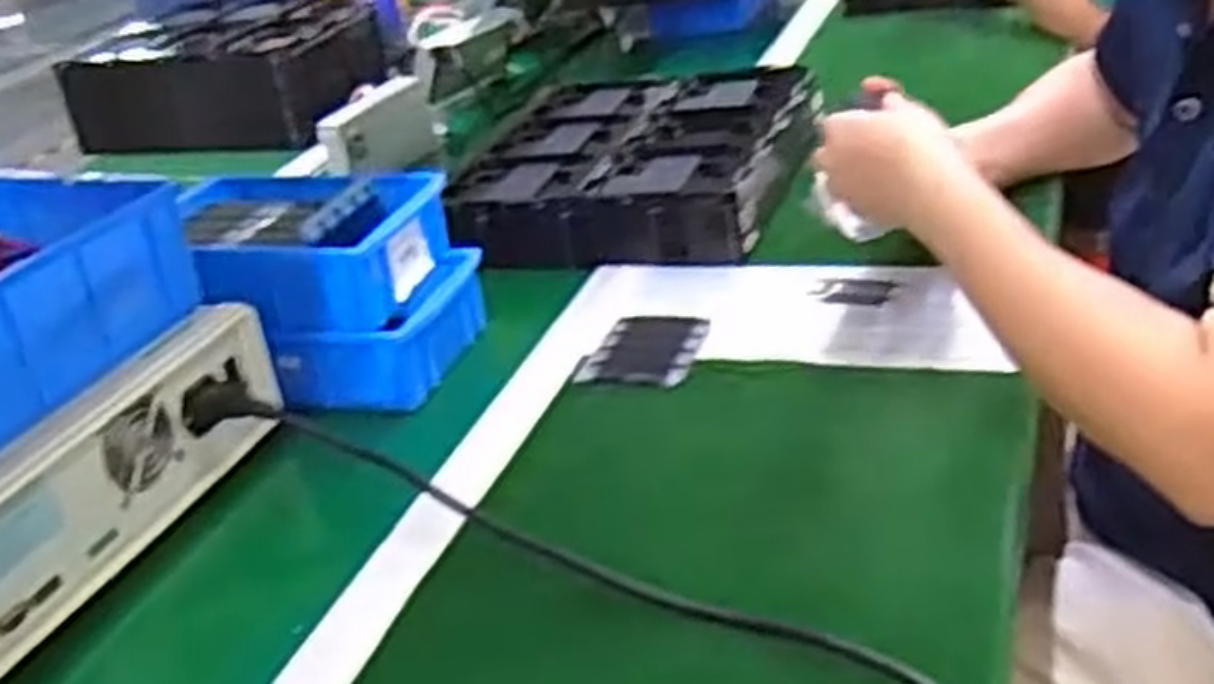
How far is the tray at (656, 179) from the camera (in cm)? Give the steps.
Edges: (446, 188), (800, 167)
True size ≈ 32.6 cm
Apparent size = sqrt((800 - 446)^2 + (188 - 167)^2) = 355 px
Focal length ≈ 1260 px
Distance from the camera = focal length * true size / apparent size = 1260 * 32.6 / 355 = 115.7 cm
